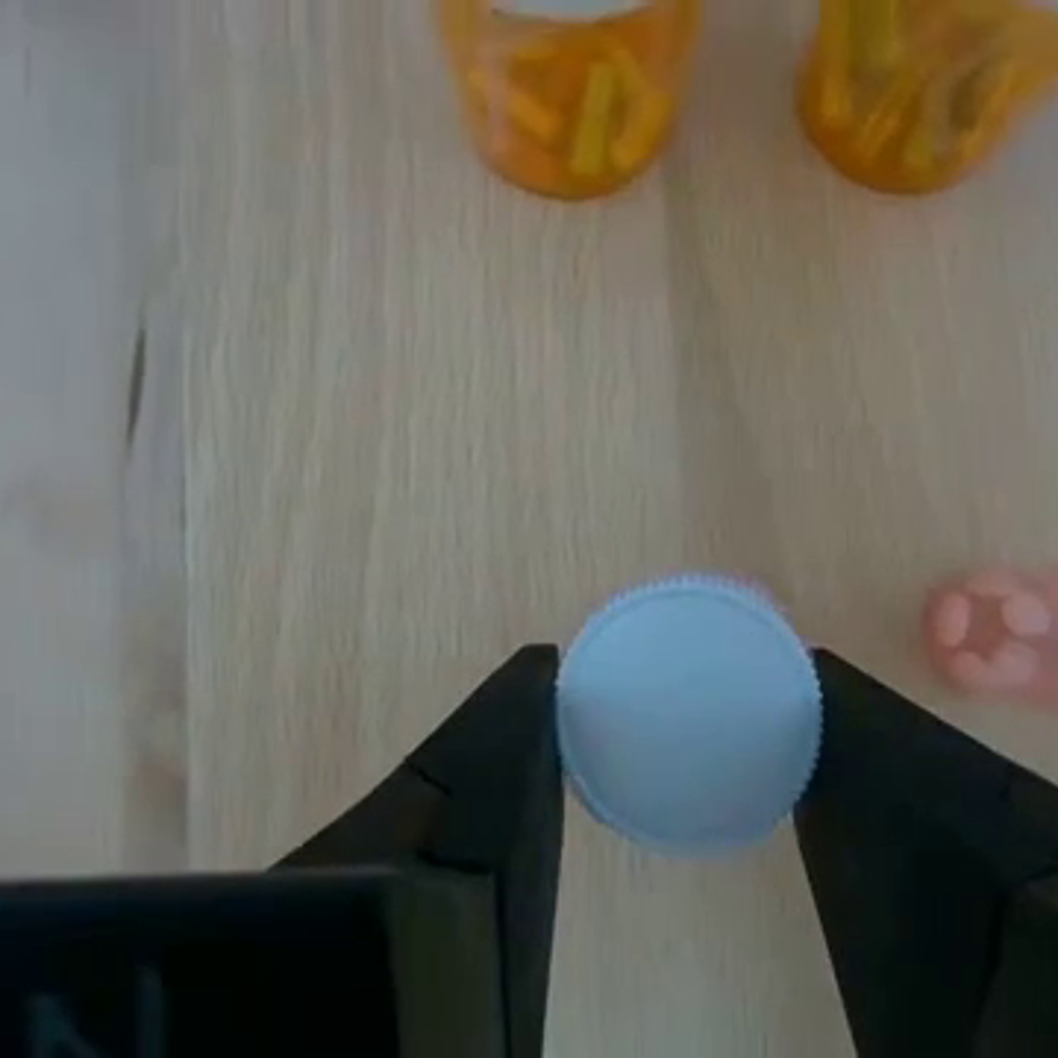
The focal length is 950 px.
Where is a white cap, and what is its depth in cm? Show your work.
Location: (686, 671)
Edges: (687, 577), (687, 850)
Size in the image = 850 − 577 = 273 px
Physical size ≈ 2.6 cm
Depth = focal length × physical size ÷ size in the image = 950 × 2.6 ÷ 273 = 9.0 cm
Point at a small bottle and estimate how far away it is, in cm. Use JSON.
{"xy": [568, 63], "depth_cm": 12.8}
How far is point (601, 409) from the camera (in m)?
0.167
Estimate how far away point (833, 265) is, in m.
0.169
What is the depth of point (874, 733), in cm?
8.1
